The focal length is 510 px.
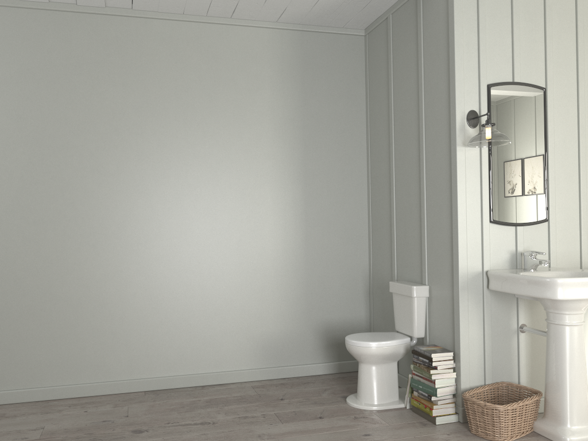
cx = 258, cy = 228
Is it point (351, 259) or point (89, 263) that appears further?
point (351, 259)

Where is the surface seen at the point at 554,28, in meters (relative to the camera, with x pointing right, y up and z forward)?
(1.86, 1.25, 3.19)

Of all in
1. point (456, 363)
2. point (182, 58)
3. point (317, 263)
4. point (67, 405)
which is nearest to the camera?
point (456, 363)

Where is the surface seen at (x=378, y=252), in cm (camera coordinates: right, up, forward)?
(95, -19, 401)

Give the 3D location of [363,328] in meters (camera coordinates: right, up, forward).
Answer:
(0.86, -0.82, 4.14)

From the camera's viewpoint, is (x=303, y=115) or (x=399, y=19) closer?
(x=399, y=19)

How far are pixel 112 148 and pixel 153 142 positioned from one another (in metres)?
0.30

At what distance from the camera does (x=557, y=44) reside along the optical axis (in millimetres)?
3198

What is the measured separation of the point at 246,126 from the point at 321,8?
1011mm

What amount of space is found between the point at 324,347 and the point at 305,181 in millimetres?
1332

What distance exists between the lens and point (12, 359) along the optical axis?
3495 mm

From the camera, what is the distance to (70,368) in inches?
141

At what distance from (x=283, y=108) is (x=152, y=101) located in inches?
39.8

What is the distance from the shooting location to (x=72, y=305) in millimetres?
3593

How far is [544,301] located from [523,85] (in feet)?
4.33

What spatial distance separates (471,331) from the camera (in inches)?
120

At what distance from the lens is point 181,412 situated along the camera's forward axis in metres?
3.26

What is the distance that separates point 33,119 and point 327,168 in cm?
220

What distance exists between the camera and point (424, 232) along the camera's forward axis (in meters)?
3.36

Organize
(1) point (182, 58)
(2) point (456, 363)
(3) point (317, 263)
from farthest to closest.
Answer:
(3) point (317, 263), (1) point (182, 58), (2) point (456, 363)

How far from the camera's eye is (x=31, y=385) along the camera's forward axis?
3.52 metres

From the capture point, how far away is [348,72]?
13.5 feet

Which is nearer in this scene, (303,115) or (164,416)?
(164,416)
